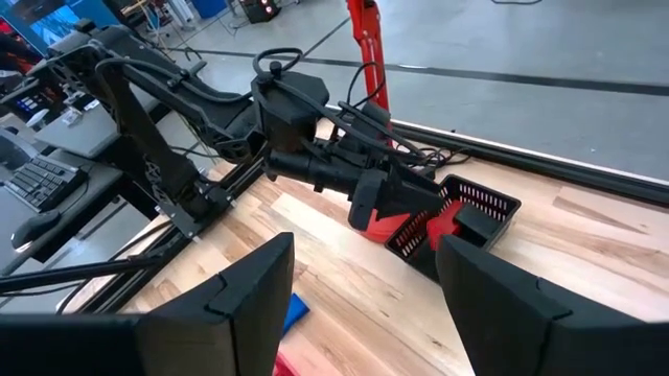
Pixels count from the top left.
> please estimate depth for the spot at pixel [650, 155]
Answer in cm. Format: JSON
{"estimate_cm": 139.9}
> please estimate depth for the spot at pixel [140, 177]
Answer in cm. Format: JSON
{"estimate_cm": 99.6}
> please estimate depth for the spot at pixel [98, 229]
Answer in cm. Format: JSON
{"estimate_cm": 263.6}
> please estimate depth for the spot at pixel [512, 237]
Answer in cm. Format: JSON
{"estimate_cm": 46.7}
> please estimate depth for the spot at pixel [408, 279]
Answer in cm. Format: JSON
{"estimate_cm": 48.3}
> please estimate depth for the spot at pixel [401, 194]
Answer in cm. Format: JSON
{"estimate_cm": 37.1}
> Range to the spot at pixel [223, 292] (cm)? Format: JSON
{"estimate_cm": 6.6}
